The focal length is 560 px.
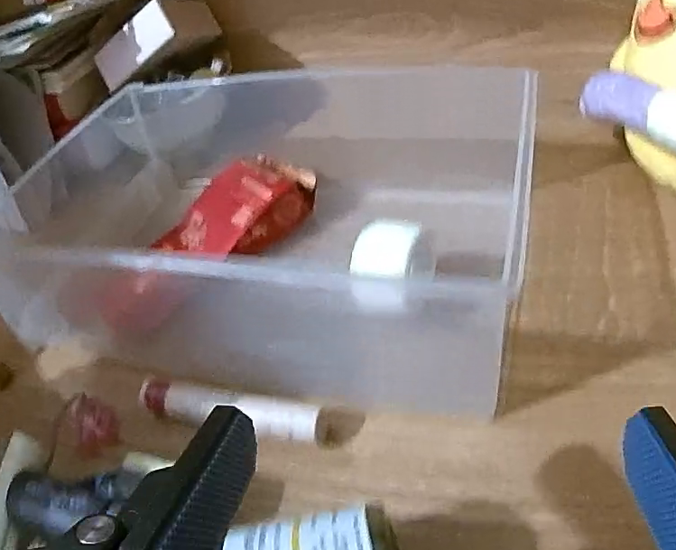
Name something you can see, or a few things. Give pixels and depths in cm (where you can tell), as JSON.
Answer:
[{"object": "clear plastic bin", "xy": [266, 323]}, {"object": "white tape roll", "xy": [393, 251], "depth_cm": 22.2}, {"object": "red packet", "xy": [239, 215], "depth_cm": 29.2}, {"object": "white tube", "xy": [281, 419], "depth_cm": 20.5}]

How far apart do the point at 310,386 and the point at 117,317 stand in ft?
0.291

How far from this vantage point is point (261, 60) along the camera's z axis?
0.422m

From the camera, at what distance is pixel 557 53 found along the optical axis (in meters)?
0.351

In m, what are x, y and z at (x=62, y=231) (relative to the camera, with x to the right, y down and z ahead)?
(-0.160, -0.024, 0.294)

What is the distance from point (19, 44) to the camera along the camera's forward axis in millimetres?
312

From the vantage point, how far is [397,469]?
7.61 inches

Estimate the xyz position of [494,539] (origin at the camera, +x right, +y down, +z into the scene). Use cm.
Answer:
(4.9, 8.8, 16.4)

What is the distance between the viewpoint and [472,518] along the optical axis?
172 millimetres

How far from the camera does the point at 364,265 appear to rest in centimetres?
22.7

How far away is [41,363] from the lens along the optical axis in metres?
0.275

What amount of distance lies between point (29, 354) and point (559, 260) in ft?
0.954

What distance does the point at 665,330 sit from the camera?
0.684 ft

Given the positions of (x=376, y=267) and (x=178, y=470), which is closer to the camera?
(x=178, y=470)

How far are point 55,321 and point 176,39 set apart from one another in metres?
0.213

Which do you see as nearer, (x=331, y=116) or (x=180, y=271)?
(x=180, y=271)

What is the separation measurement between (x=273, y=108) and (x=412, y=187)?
0.093m

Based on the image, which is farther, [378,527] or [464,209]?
[464,209]
